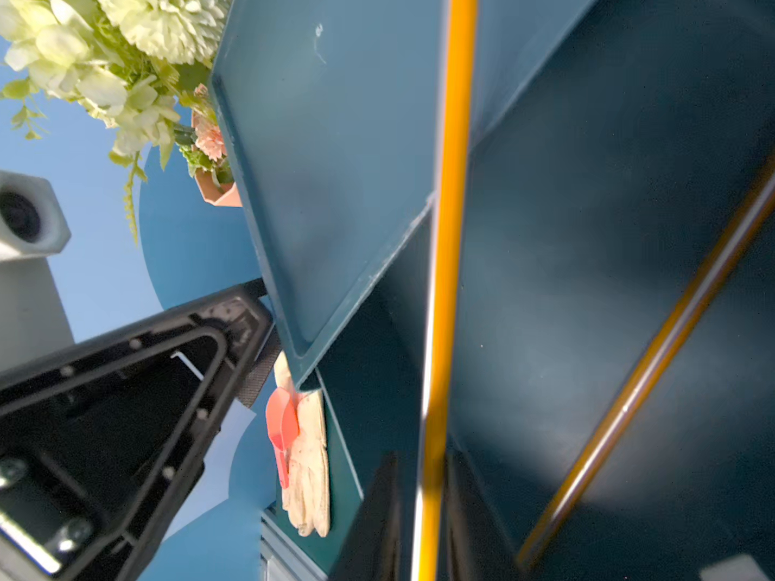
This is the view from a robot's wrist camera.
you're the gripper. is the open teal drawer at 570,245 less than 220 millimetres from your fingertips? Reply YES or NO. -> YES.
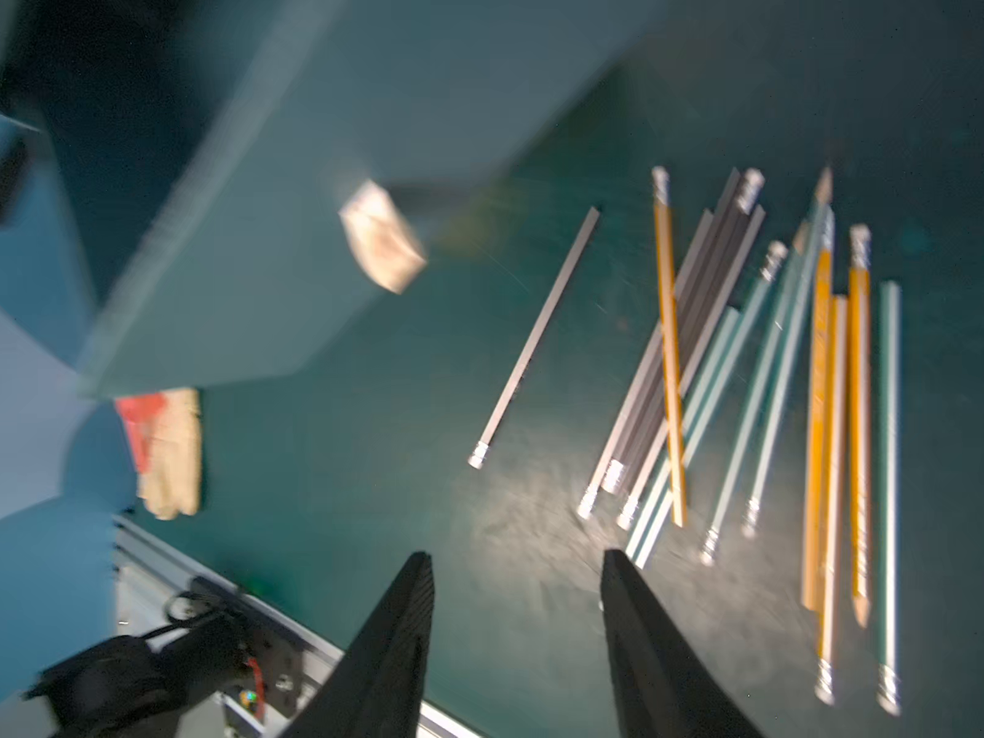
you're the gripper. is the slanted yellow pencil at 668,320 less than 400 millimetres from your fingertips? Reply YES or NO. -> YES.
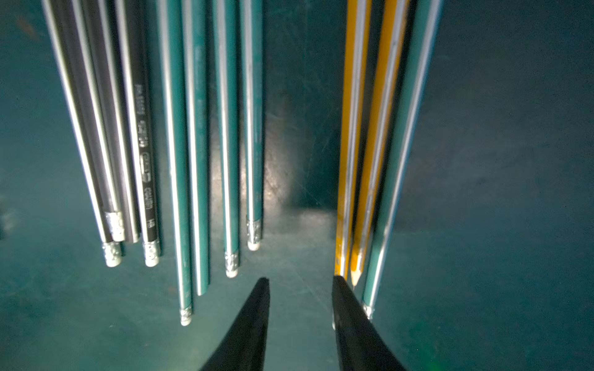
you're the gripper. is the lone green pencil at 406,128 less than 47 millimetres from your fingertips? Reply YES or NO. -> NO.
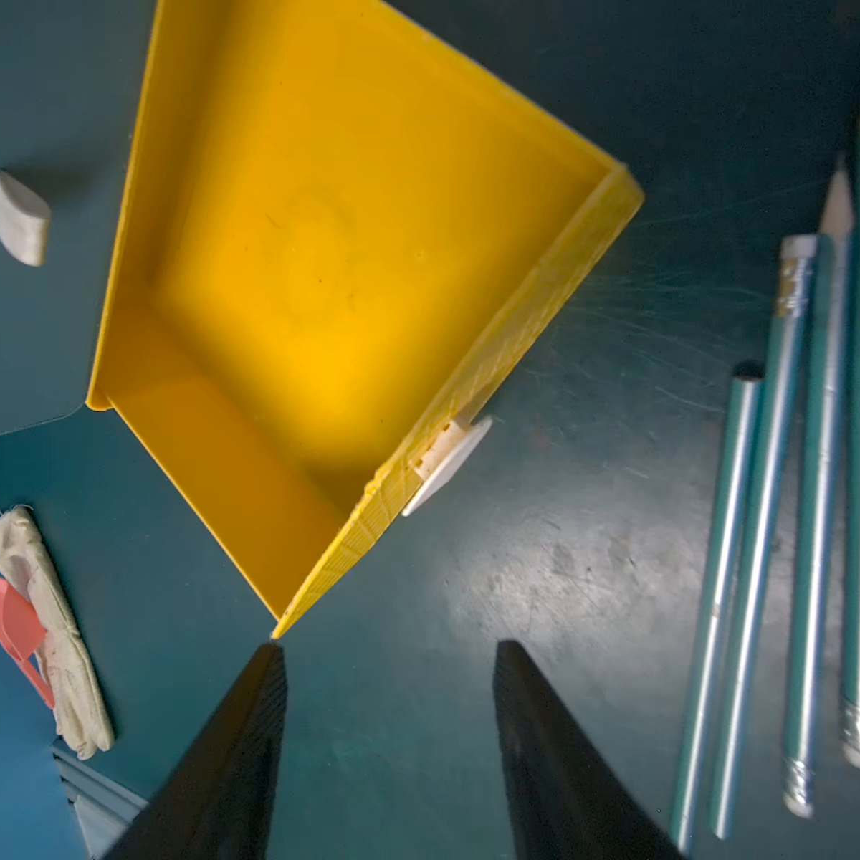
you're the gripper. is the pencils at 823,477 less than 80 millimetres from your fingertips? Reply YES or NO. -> NO.
